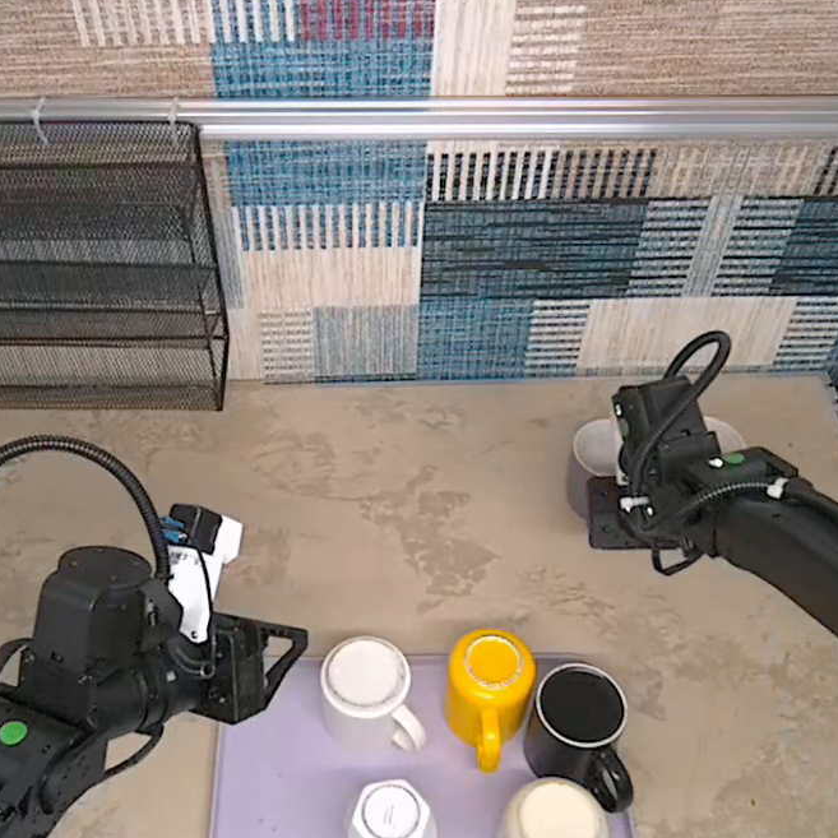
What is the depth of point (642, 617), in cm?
102.2
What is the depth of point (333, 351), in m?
1.236
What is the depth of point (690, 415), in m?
0.751
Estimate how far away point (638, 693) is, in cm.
96.9
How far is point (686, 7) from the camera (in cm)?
90.5
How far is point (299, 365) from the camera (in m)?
1.255
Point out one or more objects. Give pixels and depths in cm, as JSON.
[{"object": "cream upside-down mug", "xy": [555, 830], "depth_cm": 78.8}, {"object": "black ceramic mug", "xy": [579, 709], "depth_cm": 84.8}, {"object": "white upside-down mug", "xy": [364, 684], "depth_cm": 88.6}, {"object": "black mesh wire shelf", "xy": [26, 264], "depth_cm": 112.6}]
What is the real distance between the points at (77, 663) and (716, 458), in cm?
46.3
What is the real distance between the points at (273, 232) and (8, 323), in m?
0.358
